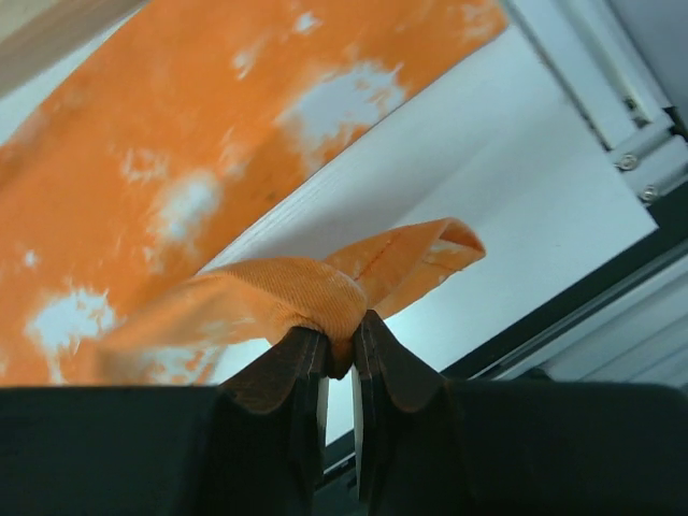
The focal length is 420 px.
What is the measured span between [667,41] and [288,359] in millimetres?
344

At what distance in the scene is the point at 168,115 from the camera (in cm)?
30.3

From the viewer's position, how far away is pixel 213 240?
12.87 inches

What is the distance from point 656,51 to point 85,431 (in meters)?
0.381

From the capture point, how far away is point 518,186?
11.70 inches

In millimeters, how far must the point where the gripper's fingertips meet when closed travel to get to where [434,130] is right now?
191

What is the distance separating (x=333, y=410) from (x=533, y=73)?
29.5cm

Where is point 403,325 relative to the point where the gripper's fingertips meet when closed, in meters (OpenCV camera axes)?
(0.051, 0.035, 0.182)

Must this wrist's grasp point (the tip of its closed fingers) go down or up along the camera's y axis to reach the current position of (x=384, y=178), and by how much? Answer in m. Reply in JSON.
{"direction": "up", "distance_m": 0.075}

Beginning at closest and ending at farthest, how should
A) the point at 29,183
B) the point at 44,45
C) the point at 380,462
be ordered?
the point at 380,462 → the point at 44,45 → the point at 29,183

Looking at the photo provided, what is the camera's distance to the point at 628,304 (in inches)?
12.30

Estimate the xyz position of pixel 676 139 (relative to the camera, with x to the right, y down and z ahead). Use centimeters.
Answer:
(23.7, -8.3, 29.6)

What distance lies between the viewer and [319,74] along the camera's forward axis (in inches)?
11.44

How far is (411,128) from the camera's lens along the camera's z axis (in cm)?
29.4

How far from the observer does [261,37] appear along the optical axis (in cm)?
28.4

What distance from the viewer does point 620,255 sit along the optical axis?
310 mm

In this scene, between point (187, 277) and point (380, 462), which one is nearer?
point (380, 462)

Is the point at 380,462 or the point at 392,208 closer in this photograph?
the point at 380,462

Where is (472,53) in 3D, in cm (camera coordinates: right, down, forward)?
(8.7, -13.5, 27.9)

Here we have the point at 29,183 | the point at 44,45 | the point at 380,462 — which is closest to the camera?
the point at 380,462

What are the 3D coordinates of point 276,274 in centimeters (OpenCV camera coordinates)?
(-2.2, 0.6, 14.5)

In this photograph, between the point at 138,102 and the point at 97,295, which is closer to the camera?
the point at 138,102

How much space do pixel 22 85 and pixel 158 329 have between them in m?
0.206

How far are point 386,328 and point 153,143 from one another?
0.267 meters

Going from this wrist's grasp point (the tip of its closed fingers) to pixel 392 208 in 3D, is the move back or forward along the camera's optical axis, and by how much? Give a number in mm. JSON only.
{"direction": "forward", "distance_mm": 160}

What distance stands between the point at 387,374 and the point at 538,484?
5.6cm

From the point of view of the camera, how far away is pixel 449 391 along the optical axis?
0.120 feet
